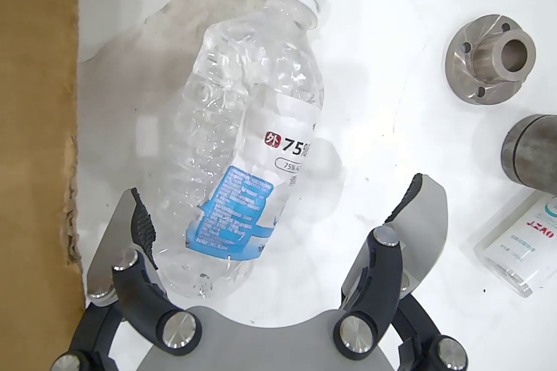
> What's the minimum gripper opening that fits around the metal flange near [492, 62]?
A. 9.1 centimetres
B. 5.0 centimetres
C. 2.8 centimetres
B. 5.0 centimetres
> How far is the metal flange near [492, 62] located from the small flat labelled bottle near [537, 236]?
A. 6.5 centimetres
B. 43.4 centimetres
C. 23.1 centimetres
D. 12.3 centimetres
D. 12.3 centimetres
